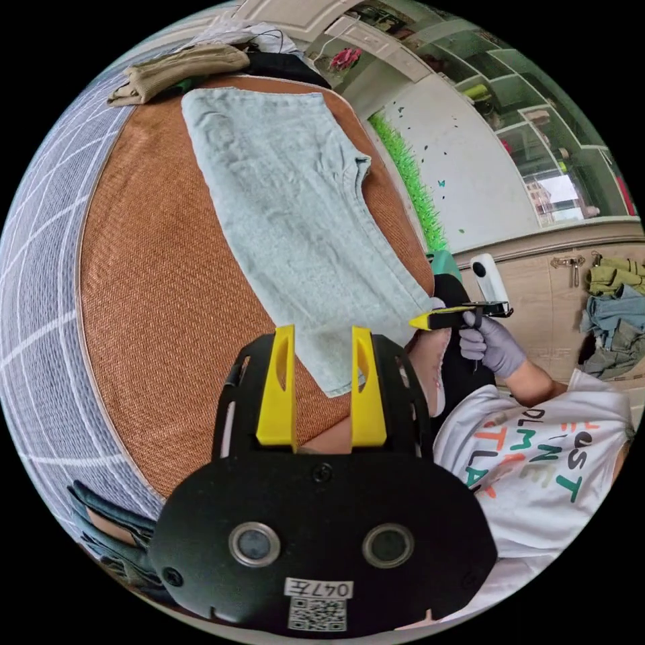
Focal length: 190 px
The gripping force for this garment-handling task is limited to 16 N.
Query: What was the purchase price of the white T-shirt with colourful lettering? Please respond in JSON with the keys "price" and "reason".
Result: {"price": null, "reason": "The price cannot be determined from the photo."}
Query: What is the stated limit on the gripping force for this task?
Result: 16 N.
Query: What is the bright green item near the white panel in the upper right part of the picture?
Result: It is a strip of artificial-looking green grass.
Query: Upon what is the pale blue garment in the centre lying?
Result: On a brown woven surface.
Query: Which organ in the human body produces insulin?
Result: Insulin is produced by the pancreas.
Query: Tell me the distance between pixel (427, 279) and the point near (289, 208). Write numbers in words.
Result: forty-eight centimetres
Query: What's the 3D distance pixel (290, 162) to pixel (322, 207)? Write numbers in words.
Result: sixteen centimetres
